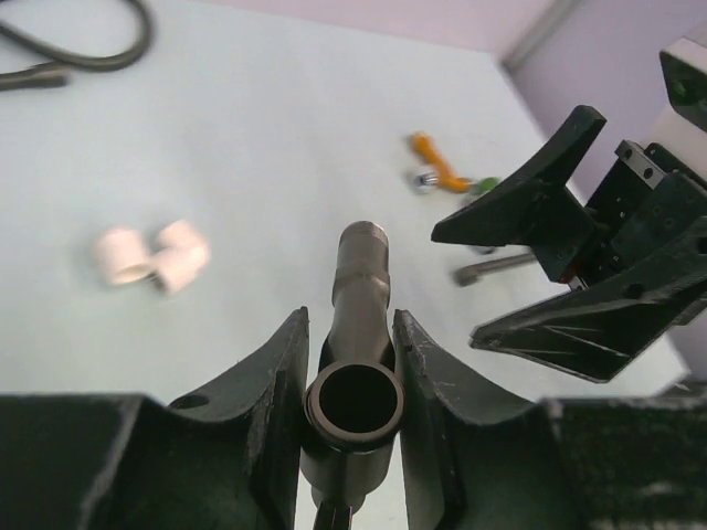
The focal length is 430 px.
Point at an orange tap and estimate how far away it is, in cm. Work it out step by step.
Pixel: (421, 142)
Edges: (411, 136), (462, 192)
Span in pixels = sqrt((462 - 411)^2 + (192 - 136)^2) = 76 px
Physical span ≈ 10.9 cm
Distance from the camera = focal length * physical span / span in pixels = 430 * 10.9 / 76 = 61.7 cm
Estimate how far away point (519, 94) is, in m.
0.933
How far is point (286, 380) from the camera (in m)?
0.092
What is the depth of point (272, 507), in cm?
7.8
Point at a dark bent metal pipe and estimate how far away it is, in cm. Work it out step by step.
Pixel: (355, 403)
Edges: (319, 369), (397, 378)
Span in pixels = sqrt((397 - 319)^2 + (378 - 369)^2) = 79 px
Physical span ≈ 2.0 cm
Distance from the camera = focal length * physical span / span in pixels = 430 * 2.0 / 79 = 10.9 cm
